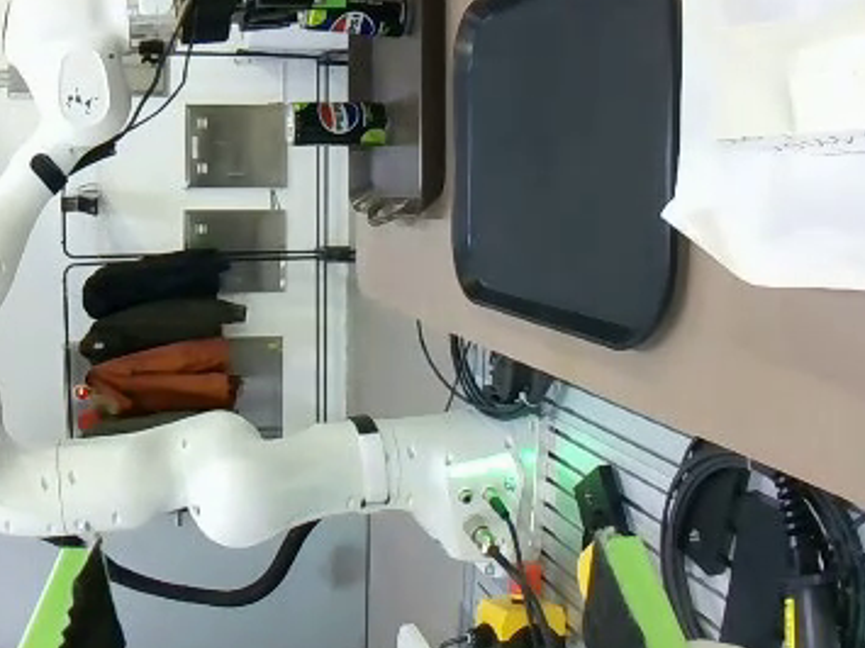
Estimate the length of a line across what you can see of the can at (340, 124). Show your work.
Physical span: about 11.3 cm
Endpoints: (291, 124), (388, 124)
Apparent span = 388 - 291 = 97 px
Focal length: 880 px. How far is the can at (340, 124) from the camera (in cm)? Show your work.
Depth = focal length * physical span / apparent span = 880 * 11.3 / 97 = 102.5 cm
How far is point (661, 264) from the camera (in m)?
0.499
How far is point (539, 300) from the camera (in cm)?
66.6
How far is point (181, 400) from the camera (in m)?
4.118
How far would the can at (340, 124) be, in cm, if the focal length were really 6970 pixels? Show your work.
Depth = focal length * physical span / apparent span = 6970 * 11.3 / 97 = 812.0 cm
